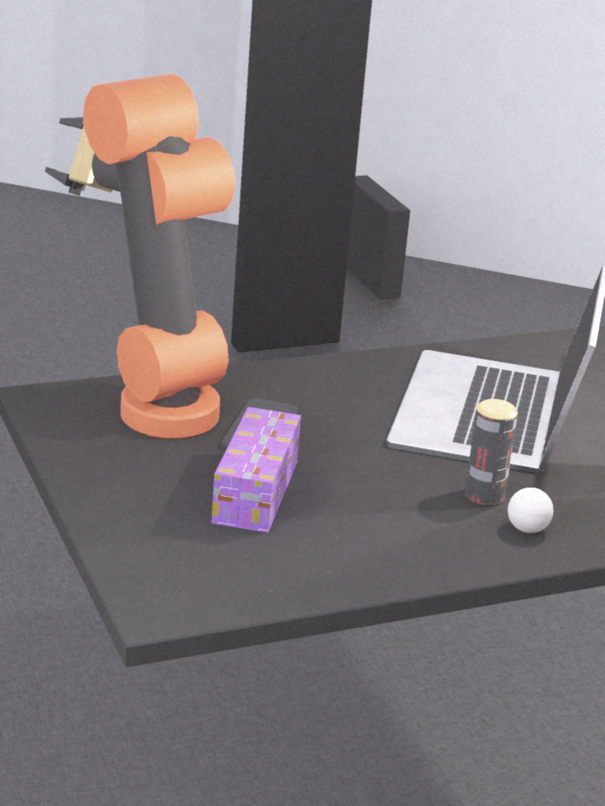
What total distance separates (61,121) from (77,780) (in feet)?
3.504

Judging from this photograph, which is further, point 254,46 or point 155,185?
point 254,46

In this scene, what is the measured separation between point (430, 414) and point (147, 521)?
0.498 m

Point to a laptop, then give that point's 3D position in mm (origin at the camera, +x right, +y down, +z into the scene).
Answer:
[471, 381], at (253, -32, 2446)

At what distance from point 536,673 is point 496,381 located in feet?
2.616

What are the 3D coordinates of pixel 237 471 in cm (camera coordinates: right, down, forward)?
(-8.0, 8.4, 202.2)

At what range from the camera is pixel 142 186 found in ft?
7.078

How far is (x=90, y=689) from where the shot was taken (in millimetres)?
2883

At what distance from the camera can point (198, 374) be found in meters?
2.227

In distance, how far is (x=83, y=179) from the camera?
2.280m

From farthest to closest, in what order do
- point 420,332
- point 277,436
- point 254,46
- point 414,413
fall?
1. point 420,332
2. point 254,46
3. point 414,413
4. point 277,436

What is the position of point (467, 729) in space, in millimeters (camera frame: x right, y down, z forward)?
(289, 572, 2863)

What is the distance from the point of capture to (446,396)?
2394 mm

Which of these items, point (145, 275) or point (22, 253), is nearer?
point (145, 275)

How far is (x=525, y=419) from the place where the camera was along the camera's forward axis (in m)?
2.345

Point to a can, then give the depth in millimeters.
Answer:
[491, 452], 2099 millimeters

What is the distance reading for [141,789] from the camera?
2.658 metres

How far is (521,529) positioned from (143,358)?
1.819 feet

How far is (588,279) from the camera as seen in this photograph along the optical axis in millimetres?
4741
